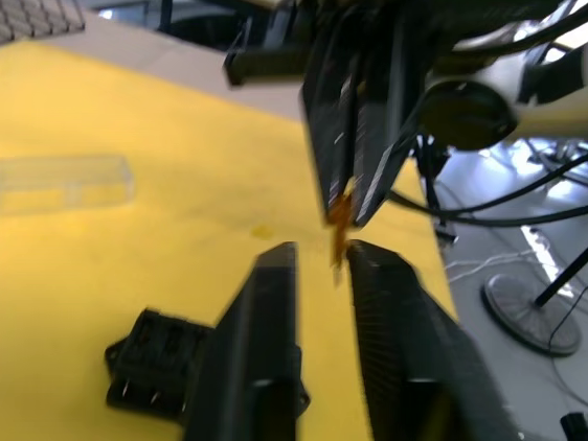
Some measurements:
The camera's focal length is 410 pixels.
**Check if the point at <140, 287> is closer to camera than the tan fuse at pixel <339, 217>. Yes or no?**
no

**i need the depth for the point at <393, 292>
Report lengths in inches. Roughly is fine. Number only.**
3

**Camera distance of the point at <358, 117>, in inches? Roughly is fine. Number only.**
4

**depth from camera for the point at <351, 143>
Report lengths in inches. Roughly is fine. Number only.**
4

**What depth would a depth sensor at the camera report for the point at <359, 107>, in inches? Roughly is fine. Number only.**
4

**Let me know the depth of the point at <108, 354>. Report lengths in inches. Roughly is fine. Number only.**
8

